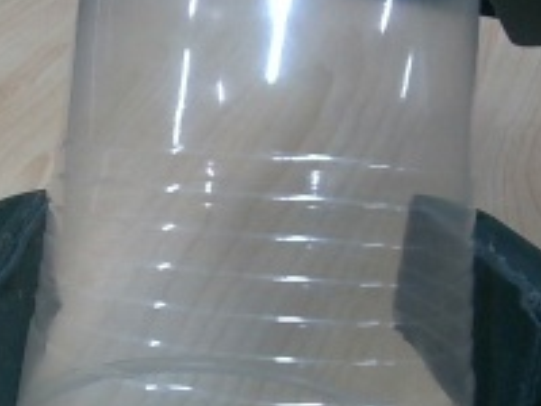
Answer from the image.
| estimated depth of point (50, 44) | 36.2 centimetres |
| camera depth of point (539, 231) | 26.1 centimetres |
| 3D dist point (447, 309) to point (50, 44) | 35.4 centimetres |
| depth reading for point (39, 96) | 32.0 centimetres |
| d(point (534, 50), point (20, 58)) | 30.3 centimetres |
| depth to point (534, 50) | 36.3 centimetres |
